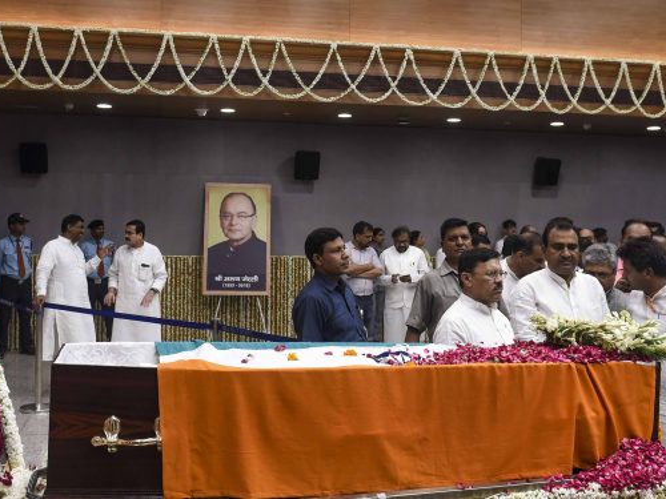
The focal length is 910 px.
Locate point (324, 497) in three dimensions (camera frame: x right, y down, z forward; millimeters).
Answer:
(-30, 867, 3193)

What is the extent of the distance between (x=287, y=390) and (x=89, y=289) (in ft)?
27.8

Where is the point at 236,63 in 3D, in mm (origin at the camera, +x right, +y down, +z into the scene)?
(-968, -1872, 9183)

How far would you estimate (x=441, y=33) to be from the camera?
10558 mm

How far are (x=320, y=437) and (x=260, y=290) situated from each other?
8.38 meters

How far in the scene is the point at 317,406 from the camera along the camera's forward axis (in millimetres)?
3166

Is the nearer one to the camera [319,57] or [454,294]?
[454,294]

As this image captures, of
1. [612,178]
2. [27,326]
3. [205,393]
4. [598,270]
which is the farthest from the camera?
[612,178]

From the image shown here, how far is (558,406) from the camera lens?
3.50 meters

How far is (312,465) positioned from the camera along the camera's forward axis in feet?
10.4

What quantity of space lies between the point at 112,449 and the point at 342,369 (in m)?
0.81

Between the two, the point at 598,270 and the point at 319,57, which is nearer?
the point at 598,270

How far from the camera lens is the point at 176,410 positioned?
121 inches

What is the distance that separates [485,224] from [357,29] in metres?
3.70

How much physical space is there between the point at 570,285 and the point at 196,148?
304 inches

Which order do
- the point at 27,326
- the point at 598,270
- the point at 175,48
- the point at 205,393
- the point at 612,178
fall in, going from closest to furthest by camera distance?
the point at 205,393, the point at 598,270, the point at 175,48, the point at 27,326, the point at 612,178

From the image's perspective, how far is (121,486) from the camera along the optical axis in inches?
121

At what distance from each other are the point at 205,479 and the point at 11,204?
9.50 meters

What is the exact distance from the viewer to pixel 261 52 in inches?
379

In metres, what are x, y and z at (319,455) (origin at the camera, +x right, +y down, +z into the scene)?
(-0.05, 0.72, 3.18)

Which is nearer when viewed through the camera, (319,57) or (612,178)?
(319,57)

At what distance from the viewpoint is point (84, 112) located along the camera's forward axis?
38.6ft

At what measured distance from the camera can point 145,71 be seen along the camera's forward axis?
944 centimetres
